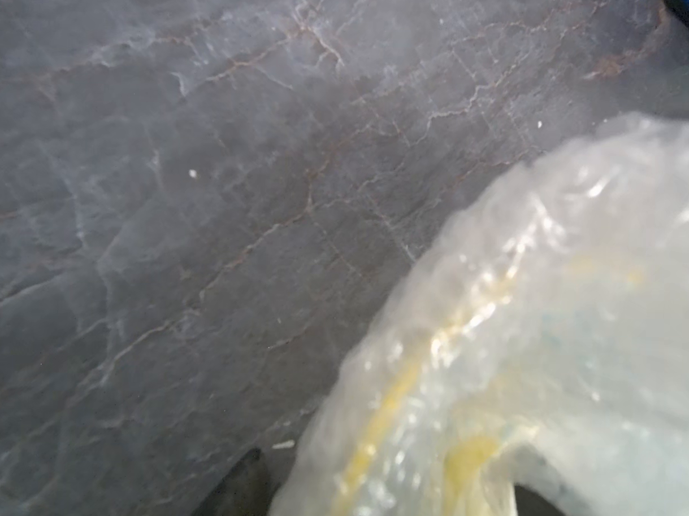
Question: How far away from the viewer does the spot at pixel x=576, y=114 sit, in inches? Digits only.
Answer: 6.3

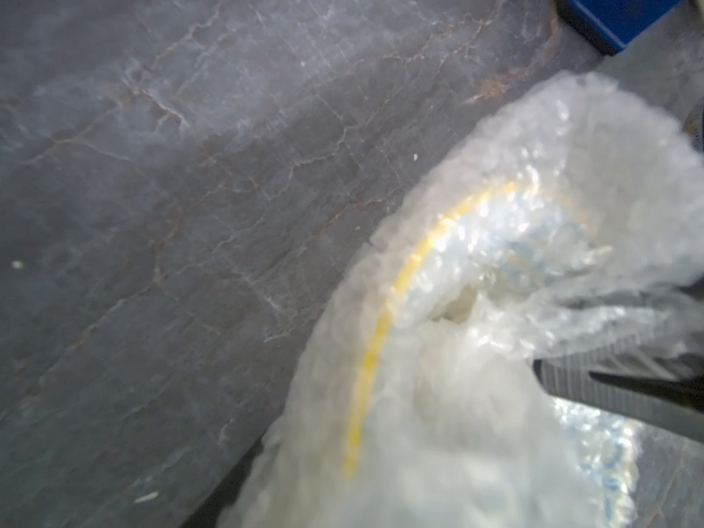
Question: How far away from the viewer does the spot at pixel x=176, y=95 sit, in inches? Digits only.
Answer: 4.0

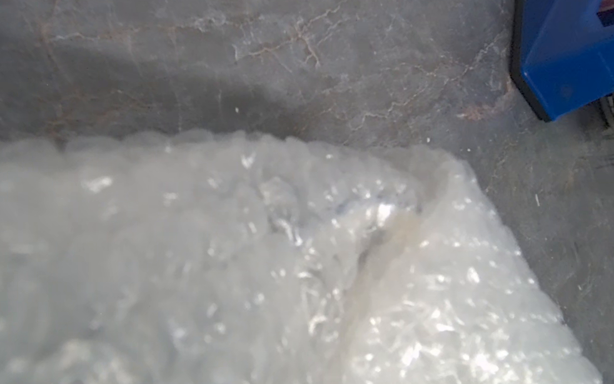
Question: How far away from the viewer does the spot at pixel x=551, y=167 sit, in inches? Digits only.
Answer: 15.2

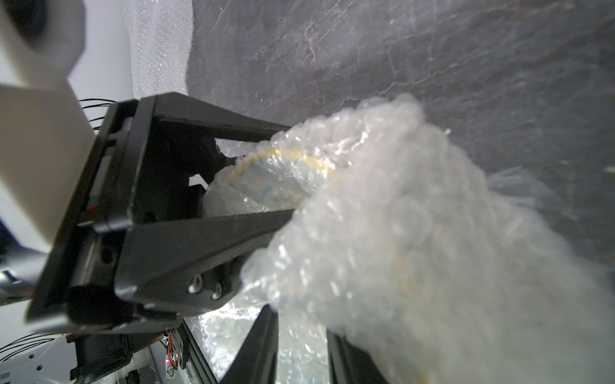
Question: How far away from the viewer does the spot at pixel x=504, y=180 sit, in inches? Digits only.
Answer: 3.3

